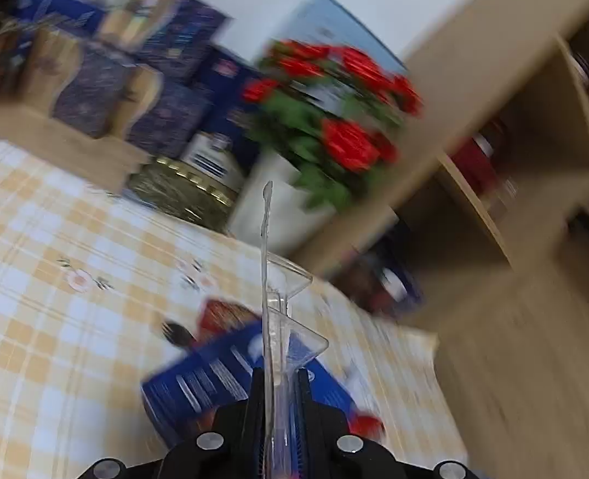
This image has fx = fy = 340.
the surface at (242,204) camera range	62 centimeters
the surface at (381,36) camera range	73 centimeters
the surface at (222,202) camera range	72 centimeters
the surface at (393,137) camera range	63 centimeters
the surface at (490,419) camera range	67 centimeters
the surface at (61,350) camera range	23 centimeters
